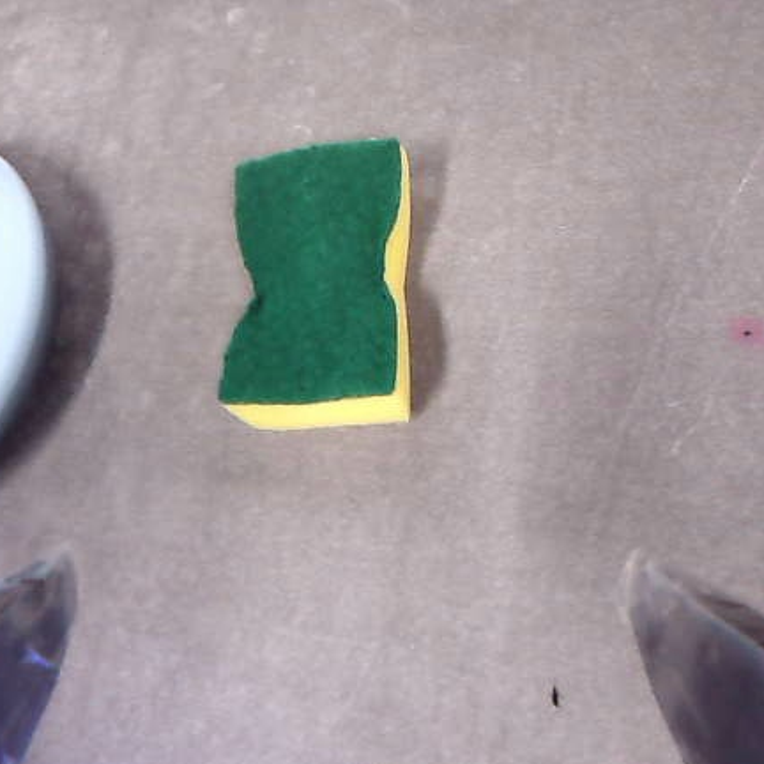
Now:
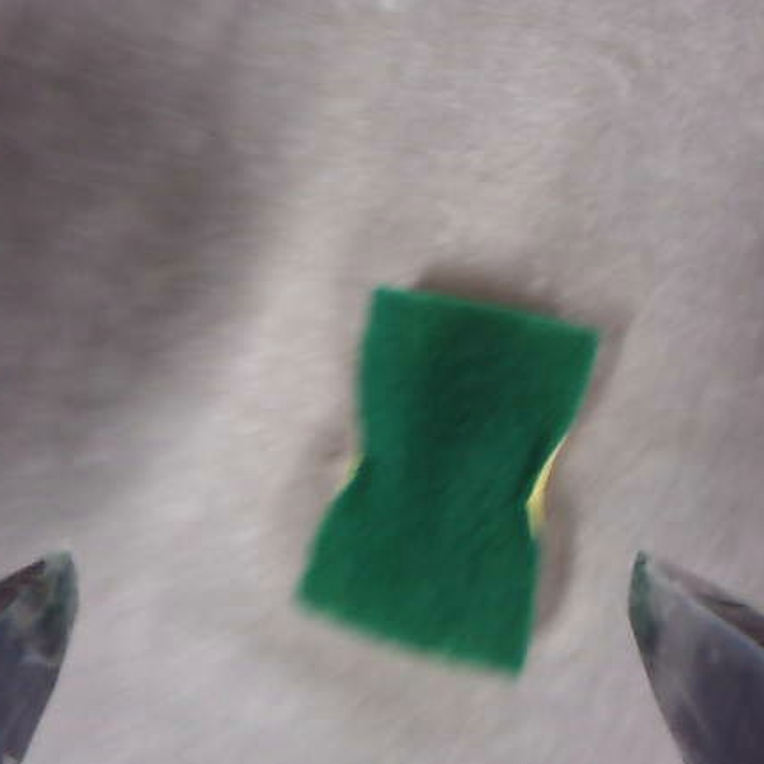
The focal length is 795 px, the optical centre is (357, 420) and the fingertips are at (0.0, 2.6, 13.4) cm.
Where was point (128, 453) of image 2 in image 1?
[88, 369]
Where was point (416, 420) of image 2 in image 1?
[284, 245]
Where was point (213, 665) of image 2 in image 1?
[187, 501]
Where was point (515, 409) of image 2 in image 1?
[355, 210]
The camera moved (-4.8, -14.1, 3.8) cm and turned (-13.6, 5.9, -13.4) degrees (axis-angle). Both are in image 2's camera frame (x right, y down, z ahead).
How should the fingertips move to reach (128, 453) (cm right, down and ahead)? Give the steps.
Match in image 1: (88, 369)
Lens distortion: small
Without the rotation = (88, 369) rotated by (13.6, -5.9, 13.4) degrees = (20, 89)
Parallax in y = 89 - 453 = -364 px
Pixels from centre = 89 - 420 = -331 px
Depth = (focal length * move down - pixels from centre * move ahead) / parallax = (795 * (-14.1) - (-331) * 3.8) / (-364) = (-11209.5 - (-1257.8)) / (-364) = -9951.7 / (-364) = 27.3 cm
Right of the camera = (x - centre x) * depth / focal length = (128 - 357) * 27.3 / 795 = -7.9 cm
Down from the camera = (y - centre y) * depth / focal length = (453 - 420) * 27.3 / 795 = 1.1 cm
From the fingertips = (right, down, depth) - fingertips = (-7.9, 1.1, 27.3) - (0.0, 2.6, 13.4) = (-7.9, -1.5, 13.9) cm
If I closed now, would that point be between the fingertips? no
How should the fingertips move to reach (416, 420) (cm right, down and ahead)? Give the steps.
Match in image 1: (284, 245)
Lens distortion: small
Without the rotation = (284, 245) rotated by (13.6, -5.9, 13.4) degrees = (261, 6)
Parallax in y = 6 - 420 = -414 px
Pixels from centre = 6 - 420 = -414 px
Depth = (focal length * move down - pixels from centre * move ahead) / parallax = (795 * (-14.1) - (-414) * 3.8) / (-414) = (-11209.5 - (-1573.2)) / (-414) = -9636.3 / (-414) = 23.3 cm
Right of the camera = (x - centre x) * depth / focal length = (416 - 357) * 23.3 / 795 = 1.7 cm
Down from the camera = (y - centre y) * depth / focal length = (420 - 420) * 23.3 / 795 = 0.0 cm
From the fingertips = (right, down, depth) - fingertips = (1.7, 0.0, 23.3) - (0.0, 2.6, 13.4) = (1.7, -2.6, 9.9) cm
If I closed now, would that point be between the fingertips? no
